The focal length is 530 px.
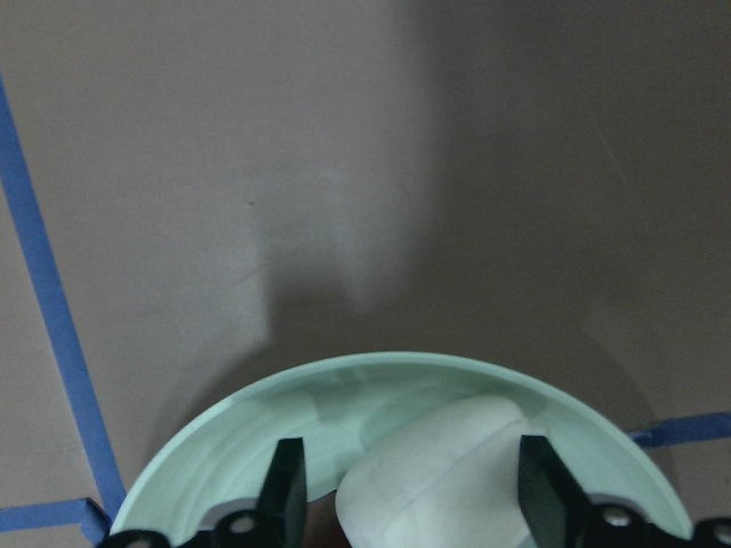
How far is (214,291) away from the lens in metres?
0.179

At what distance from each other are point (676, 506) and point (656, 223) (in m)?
0.089

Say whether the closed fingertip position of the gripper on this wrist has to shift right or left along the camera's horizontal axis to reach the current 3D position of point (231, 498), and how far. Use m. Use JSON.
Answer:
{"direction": "left", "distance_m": 0.061}

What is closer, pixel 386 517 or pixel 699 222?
pixel 386 517

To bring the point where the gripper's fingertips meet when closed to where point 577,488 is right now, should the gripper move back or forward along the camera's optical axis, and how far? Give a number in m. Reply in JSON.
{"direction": "back", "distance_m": 0.038}

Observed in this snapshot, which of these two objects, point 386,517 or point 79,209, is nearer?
point 386,517

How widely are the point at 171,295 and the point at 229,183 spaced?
0.043m

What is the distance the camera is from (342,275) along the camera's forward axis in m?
0.176

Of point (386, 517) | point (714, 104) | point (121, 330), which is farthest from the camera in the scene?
point (121, 330)

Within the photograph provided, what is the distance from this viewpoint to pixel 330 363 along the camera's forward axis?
15.2 centimetres

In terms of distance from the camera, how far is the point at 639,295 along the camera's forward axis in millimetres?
175

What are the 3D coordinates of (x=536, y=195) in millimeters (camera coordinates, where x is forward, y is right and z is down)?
(170, 54, -26)

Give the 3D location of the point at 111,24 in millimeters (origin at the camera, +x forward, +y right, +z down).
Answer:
(162, -79, -77)

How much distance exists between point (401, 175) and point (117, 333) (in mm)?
111

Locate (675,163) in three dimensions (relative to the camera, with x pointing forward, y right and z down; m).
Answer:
(0.166, 0.097, -0.035)

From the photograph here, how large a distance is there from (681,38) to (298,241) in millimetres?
133

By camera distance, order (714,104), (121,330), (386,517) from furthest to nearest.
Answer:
1. (121,330)
2. (714,104)
3. (386,517)

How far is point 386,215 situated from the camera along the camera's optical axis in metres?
0.172

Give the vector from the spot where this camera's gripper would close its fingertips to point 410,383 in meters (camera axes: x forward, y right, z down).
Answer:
(0.013, 0.001, -0.022)

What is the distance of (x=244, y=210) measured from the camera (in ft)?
0.567

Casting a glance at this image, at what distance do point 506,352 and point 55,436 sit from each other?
16.4cm

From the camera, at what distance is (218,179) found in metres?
0.171

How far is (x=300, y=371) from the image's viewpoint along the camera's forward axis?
15.3 centimetres

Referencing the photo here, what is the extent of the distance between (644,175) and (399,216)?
7.9cm

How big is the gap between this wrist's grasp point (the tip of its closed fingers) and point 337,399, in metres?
0.033

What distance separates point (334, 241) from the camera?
174 mm

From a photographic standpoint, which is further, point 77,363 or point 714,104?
point 77,363
